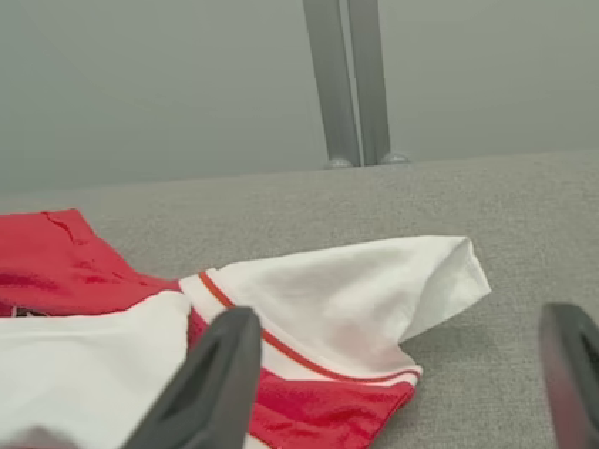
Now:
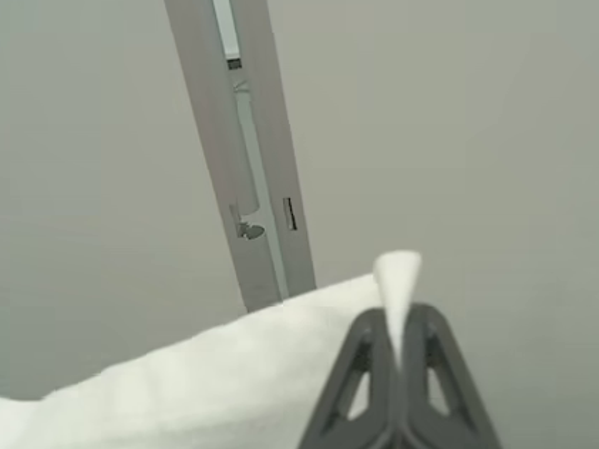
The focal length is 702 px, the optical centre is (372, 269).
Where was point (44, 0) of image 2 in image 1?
out of view
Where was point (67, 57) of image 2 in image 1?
out of view
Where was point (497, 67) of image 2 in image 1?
out of view
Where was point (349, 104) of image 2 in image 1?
out of view
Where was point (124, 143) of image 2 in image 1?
out of view
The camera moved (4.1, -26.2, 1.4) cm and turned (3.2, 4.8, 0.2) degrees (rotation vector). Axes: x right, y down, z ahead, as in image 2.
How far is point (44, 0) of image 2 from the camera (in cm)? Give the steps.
Match in image 1: out of view, so can't triangulate
Estimated depth ~ 42.6 cm
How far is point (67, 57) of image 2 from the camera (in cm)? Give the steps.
Match in image 1: out of view, so can't triangulate
Estimated depth ~ 44.6 cm
